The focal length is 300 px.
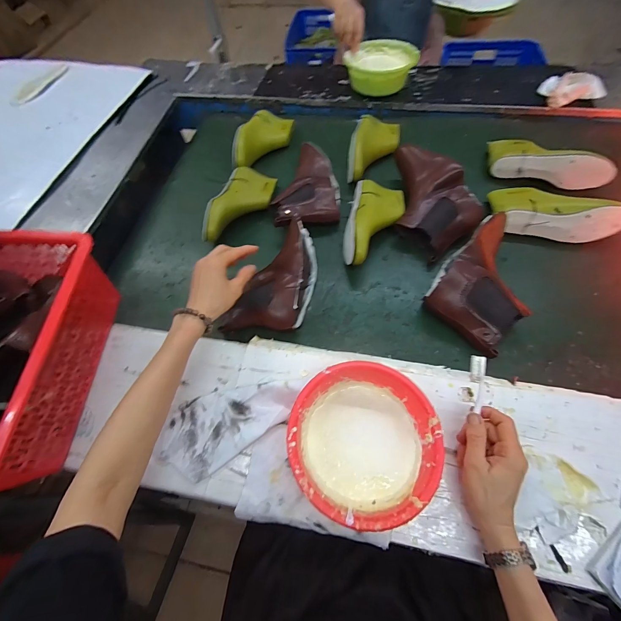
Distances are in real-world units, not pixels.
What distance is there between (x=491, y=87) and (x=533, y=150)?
0.294m

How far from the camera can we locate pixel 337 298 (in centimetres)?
59.5

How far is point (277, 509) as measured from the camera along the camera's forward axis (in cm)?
41.4

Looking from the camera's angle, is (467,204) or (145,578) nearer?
(467,204)

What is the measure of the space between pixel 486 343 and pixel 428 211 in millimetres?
286

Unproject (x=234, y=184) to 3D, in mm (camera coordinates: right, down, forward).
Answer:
(-173, -286, 684)

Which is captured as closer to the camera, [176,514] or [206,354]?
[206,354]

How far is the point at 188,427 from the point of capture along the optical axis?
46.4cm

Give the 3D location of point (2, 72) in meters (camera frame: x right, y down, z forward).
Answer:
(-1.076, -0.829, 1.052)

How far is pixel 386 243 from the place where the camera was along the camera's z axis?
66.6cm

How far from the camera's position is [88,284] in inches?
18.16

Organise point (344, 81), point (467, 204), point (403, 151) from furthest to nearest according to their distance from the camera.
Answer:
point (344, 81) → point (403, 151) → point (467, 204)

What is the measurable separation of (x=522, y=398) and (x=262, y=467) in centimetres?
40.3

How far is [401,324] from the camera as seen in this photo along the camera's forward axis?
559mm

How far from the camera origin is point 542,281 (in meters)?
0.599

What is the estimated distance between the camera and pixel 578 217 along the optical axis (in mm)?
577

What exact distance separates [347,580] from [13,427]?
1.541 ft

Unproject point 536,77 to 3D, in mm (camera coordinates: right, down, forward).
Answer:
(633, -652, 843)

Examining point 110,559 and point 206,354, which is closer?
point 110,559

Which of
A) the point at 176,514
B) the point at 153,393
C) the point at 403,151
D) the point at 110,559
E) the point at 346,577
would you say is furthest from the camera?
the point at 176,514

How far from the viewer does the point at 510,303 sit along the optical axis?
19.61 inches

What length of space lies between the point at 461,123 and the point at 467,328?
26.82 inches

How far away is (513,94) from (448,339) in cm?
75.7
